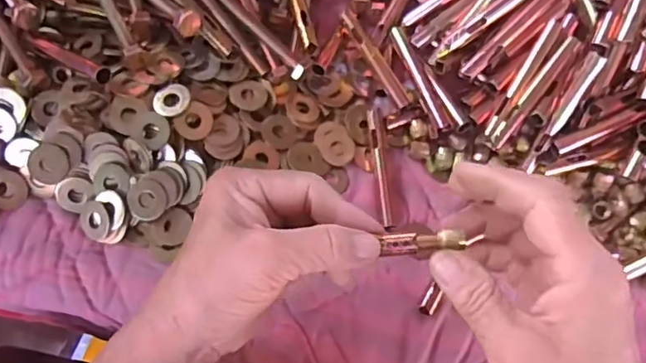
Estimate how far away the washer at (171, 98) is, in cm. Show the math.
Edges: (152, 100), (191, 100)
Real size ~ 2.5 cm
Size in the image = 191 - 152 = 39 px
Focal length ~ 550 px
Depth = focal length * real size / size in the image = 550 * 2.5 / 39 = 35.3 cm
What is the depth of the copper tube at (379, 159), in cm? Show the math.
Edges: (373, 104), (386, 228)
Real size ~ 8.5 cm
Size in the image = sqrt((386 - 373)**2 + (228 - 104)**2) = 125 px
Depth = focal length * real size / size in the image = 550 * 8.5 / 125 = 37.4 cm
